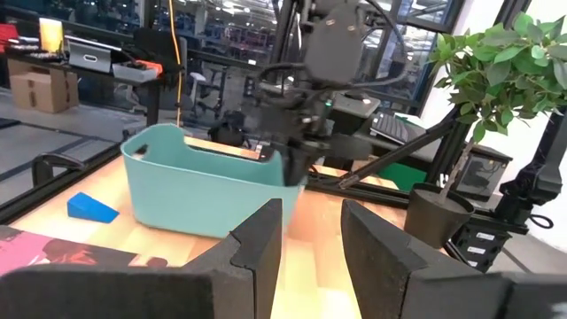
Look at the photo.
Prompt: Checking alignment with the small blue block: does the arm go left or right?
Response: Easy: left.

Prompt: Measured only along the gripper's pointing direction, how far away from the fingertips is the small blue block, in cm?
Response: Looks like 27.6cm.

